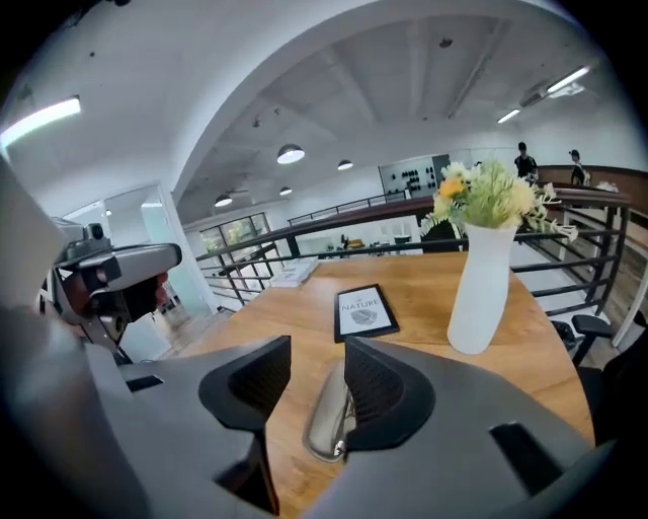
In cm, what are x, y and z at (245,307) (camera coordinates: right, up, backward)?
(-33.4, -21.0, -62.9)

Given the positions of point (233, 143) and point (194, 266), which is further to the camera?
point (233, 143)

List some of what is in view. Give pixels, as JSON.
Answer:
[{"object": "grey glasses case", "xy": [329, 416]}]

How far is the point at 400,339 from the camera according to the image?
297 millimetres

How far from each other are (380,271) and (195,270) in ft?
9.04

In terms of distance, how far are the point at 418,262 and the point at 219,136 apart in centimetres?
209.2

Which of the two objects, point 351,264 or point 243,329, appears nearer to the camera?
point 243,329

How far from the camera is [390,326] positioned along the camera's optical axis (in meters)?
0.32

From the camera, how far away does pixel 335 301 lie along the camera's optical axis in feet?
1.59

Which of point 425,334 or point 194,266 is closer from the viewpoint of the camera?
point 425,334

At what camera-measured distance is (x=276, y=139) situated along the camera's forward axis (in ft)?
12.28

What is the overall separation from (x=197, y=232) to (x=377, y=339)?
253.13 inches

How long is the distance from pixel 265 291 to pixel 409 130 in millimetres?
6867

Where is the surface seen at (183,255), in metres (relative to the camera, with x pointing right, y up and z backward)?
(-2.185, 0.070, -1.979)

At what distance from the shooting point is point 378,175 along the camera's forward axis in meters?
5.57

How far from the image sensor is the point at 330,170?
5942 millimetres

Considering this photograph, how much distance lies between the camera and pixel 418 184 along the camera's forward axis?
19.339ft

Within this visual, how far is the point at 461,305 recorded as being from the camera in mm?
215
